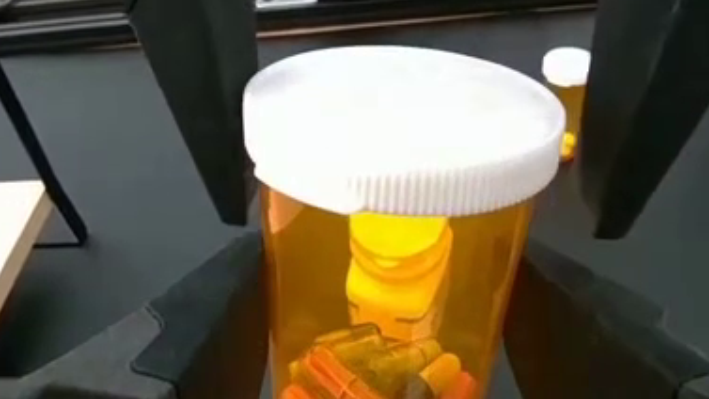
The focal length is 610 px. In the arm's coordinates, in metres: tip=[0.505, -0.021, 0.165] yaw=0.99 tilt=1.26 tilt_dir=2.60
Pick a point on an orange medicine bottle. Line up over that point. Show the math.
Orange medicine bottle: at (397, 285)
Where the gripper would land: (379, 267)
Offset right in the image ≈ 0.001 m
Offset up in the image ≈ -0.022 m
Image right, in the arm's axes = (cos(yaw), sin(yaw)) = (cos(0.99), sin(0.99)) = (0.549, 0.836)
Image up, in the arm's axes = (-sin(yaw), cos(yaw)) = (-0.836, 0.549)
Move = offset right × image right + offset up × image up = 0.001 × (0.549, 0.836) + (-0.022) × (-0.836, 0.549) = (0.019, -0.011) m
Goal = tip + move = (0.505, -0.021) + (0.019, -0.011) = (0.524, -0.032) m
Distance to move = √(0.019² + (-0.011)²) = 0.022 m
Lined up to begin with (within 0.02 m)? 0.022 ≥ 0.02, so no
